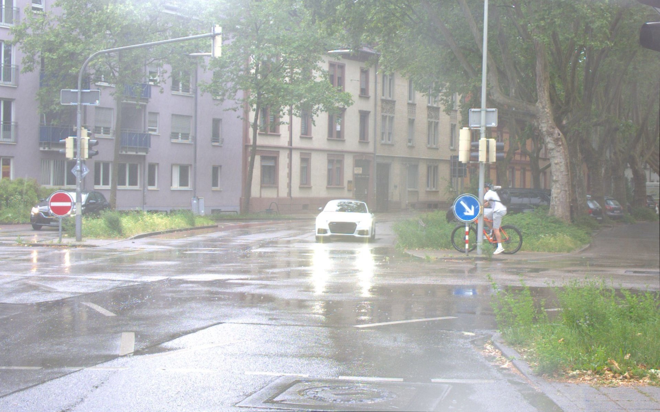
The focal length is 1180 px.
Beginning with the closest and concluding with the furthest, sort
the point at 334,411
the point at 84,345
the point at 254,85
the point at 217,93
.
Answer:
1. the point at 334,411
2. the point at 84,345
3. the point at 254,85
4. the point at 217,93

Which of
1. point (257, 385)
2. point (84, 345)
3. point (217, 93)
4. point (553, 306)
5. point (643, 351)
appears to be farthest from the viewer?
point (217, 93)

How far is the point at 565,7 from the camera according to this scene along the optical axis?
34075mm

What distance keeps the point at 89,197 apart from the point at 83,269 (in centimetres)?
306

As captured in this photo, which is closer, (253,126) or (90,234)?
(90,234)

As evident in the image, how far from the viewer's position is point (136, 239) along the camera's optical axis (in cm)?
3418

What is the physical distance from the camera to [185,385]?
28.7 ft

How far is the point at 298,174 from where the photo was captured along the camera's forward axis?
76949 millimetres

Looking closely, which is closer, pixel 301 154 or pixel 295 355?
pixel 295 355

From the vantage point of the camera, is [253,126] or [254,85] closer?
[254,85]

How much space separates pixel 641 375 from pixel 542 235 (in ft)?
80.0

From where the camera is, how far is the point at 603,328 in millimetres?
10898

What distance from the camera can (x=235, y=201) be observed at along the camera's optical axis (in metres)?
71.6

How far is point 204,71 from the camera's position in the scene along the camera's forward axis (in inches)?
2714

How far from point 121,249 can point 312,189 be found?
48.8m

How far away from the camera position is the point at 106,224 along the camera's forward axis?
118 feet

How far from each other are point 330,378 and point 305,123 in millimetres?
68964

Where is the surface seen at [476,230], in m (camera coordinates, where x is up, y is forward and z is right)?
(-0.67, 27.67, 3.50)

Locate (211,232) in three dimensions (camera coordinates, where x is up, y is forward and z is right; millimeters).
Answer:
(-1230, 47246, -4683)

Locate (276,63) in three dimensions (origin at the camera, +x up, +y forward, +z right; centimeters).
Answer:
(788, 6757, -293)

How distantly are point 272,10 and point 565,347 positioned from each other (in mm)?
56466

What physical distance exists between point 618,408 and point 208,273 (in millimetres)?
12019

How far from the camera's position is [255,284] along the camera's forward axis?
17.3 m
